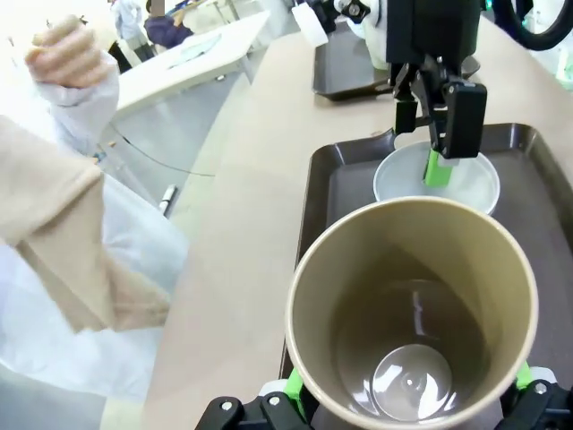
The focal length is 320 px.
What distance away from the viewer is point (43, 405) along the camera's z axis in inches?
47.91

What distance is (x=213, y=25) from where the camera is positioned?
3476 mm

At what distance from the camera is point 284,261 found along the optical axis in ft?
1.036

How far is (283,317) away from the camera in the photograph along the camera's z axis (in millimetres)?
275

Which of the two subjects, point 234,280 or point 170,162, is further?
point 170,162

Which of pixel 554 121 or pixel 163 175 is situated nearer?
pixel 554 121

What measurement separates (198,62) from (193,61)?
4.5 cm

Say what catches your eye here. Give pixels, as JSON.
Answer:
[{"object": "tan cup", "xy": [412, 340]}]

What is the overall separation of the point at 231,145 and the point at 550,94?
525 mm

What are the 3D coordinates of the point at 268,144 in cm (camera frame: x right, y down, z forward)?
(-2.6, -10.8, 45.7)

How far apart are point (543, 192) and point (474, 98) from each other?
0.181 m

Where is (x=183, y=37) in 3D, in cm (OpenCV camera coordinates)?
(-117.6, -208.5, 316.5)

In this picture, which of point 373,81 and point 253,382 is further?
point 373,81

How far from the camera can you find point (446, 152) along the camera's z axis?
0.686ft

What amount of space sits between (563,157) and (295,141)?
36.6cm

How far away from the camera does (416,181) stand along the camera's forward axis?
0.962 feet

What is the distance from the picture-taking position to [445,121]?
0.215 m

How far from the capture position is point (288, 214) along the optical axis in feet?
1.160
